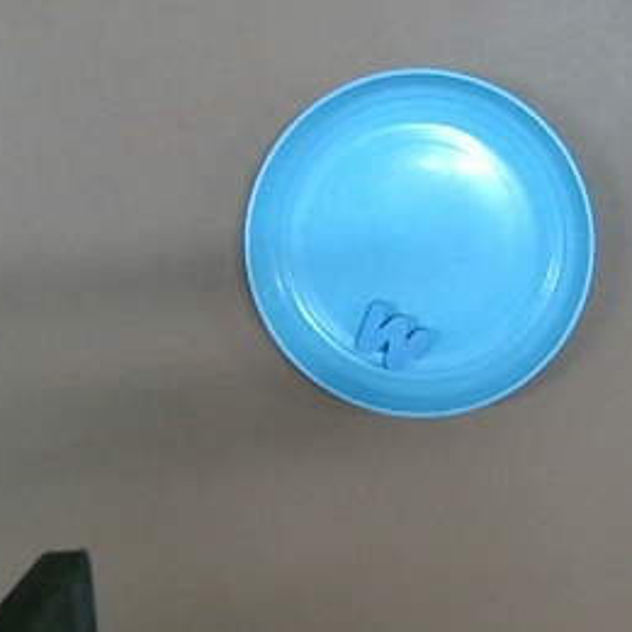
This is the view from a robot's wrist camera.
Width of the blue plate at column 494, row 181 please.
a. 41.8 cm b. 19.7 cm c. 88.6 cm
b.
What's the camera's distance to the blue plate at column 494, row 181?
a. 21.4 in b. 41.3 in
a.
